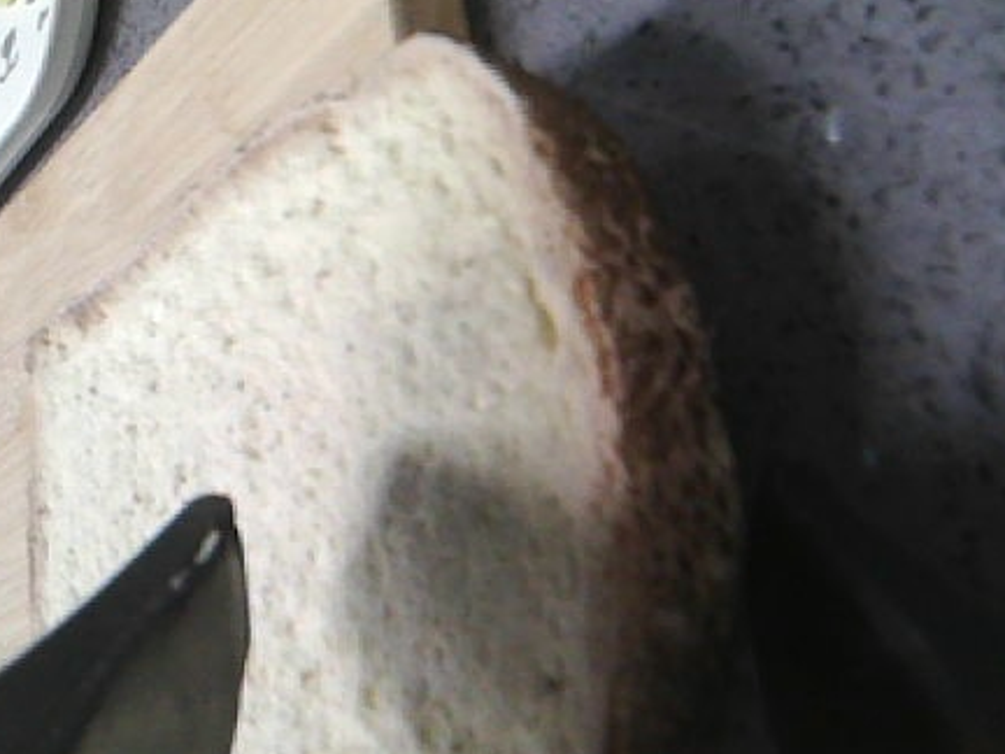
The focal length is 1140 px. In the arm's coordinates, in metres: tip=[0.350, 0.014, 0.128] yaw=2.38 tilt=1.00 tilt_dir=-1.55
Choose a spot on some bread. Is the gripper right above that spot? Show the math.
Bread: at (415, 338)
Going straight down, the gripper lands at: (512, 569)
Offset right in the image: about -0.013 m
Offset up in the image: about 0.025 m
Image right, in the arm's axes = (cos(yaw), sin(yaw)) = (cos(2.38), sin(2.38)) = (-0.724, 0.690)
Image up, in the arm's axes = (-sin(yaw), cos(yaw)) = (-0.690, -0.724)
Move = offset right * image right + offset up * image up = -0.013 * (-0.724, 0.690) + 0.025 * (-0.690, -0.724) = (-0.008, -0.027) m
New position = tip + move = (0.350, 0.014) + (-0.008, -0.027) = (0.342, -0.013) m
Distance to move = sqrt((-0.008)^2 + (-0.027)^2) = 0.028 m
Lined up (within 0.02 m)? 0.028 >= 0.02, so no
